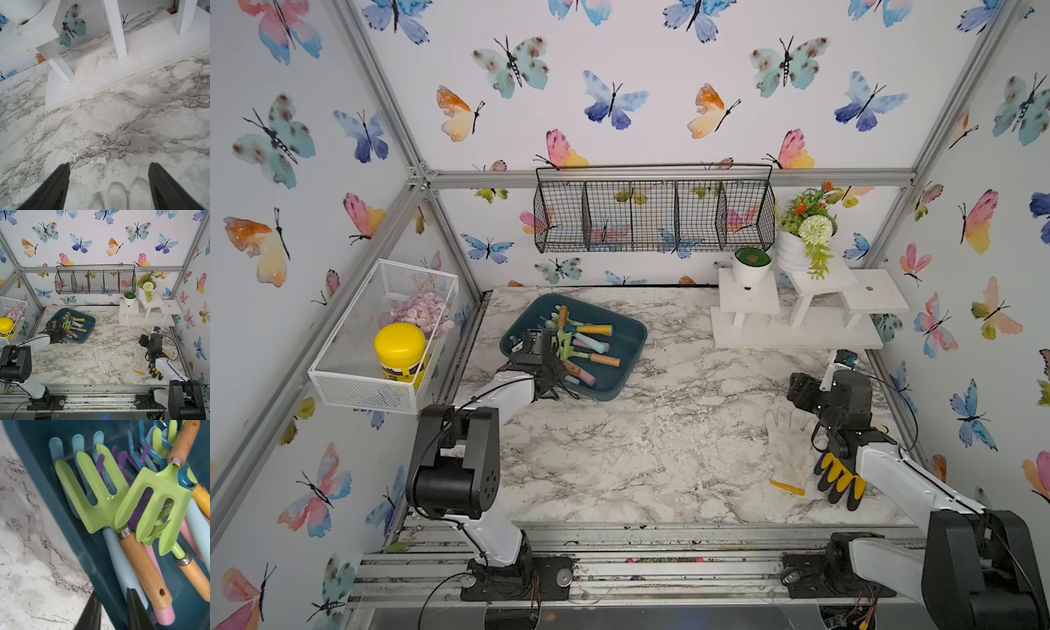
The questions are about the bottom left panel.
Input: I need the actual distance from the green hand rake located at <155, 496> to the surface at <205, 603>, not the on-screen one.
Output: 18.5 centimetres
Input: Distance of the green hand rake located at <155, 496> from the lens?
Output: 11.1 centimetres
Input: So how far is the surface at <202, 585> from the surface at <79, 465>?
Output: 20.4 centimetres
Input: Which is more close to camera, the surface at <79, 465> or the surface at <205, 603>?
Output: The surface at <79, 465>
